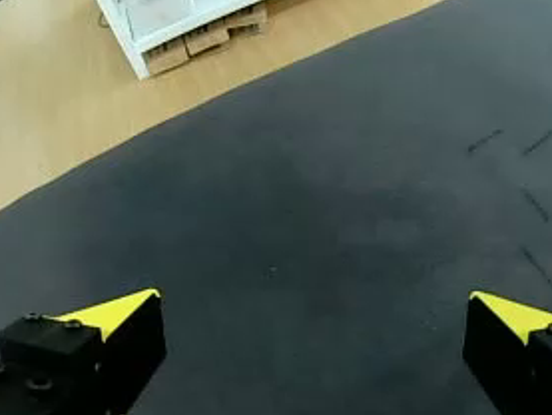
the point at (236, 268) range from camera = 33.2cm
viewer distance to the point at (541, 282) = 27.5cm
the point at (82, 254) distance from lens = 36.2cm
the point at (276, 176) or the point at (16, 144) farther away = The point at (16, 144)
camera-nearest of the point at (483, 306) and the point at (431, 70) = The point at (483, 306)
